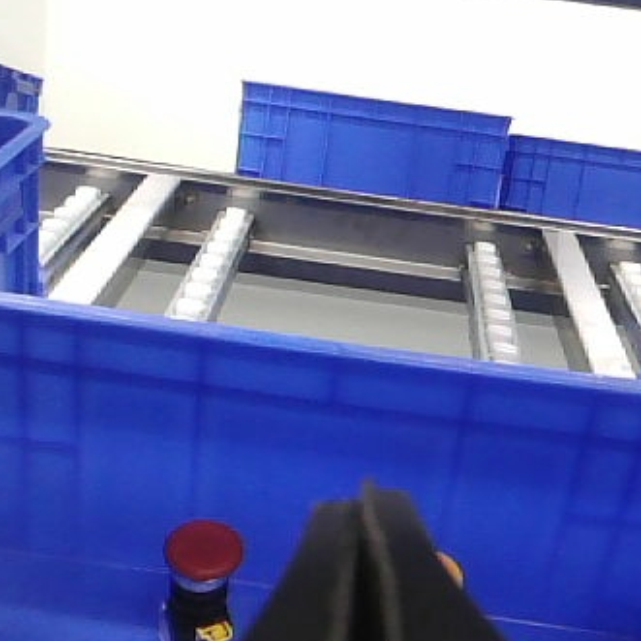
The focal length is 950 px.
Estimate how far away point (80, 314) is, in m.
0.487
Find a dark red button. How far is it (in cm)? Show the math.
Position in the image: (204, 550)
Endpoints: (165, 549), (243, 549)
Apparent span = 243 - 165 = 78 px
Real span ≈ 3.7 cm
Distance from the camera = focal length × real span / apparent span = 950 × 3.7 / 78 = 45.1 cm
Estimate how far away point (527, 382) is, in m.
0.485
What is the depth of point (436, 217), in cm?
115.5
